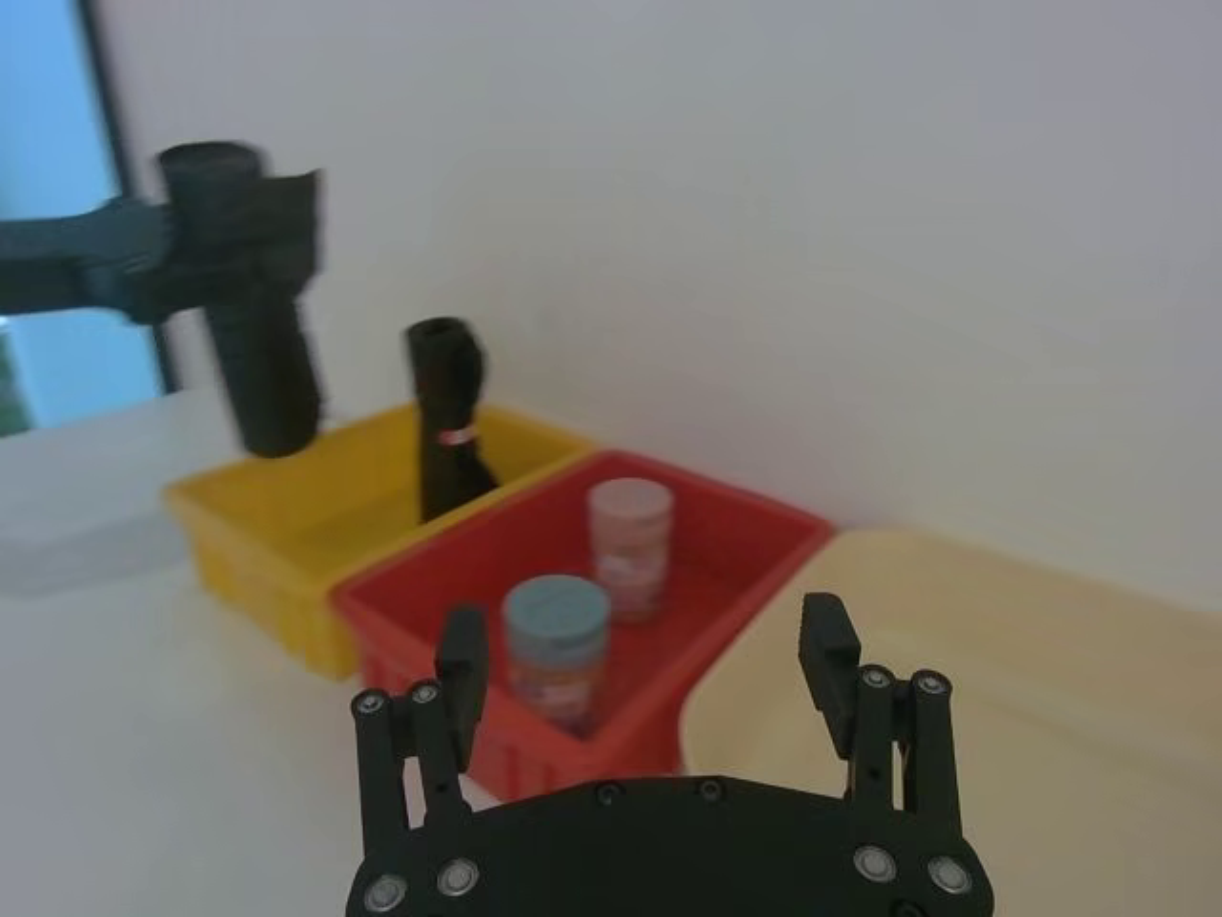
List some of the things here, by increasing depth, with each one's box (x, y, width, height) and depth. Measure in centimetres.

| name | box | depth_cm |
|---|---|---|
| clear jar with lid | [504, 575, 107, 161] | 33.7 |
| beige board | [682, 531, 540, 386] | 39.9 |
| clear jar with lid | [588, 478, 86, 145] | 43.2 |
| black umbrella | [405, 317, 93, 205] | 48.0 |
| red plastic bin | [332, 451, 500, 349] | 49.4 |
| yellow plastic bin | [164, 405, 430, 273] | 53.4 |

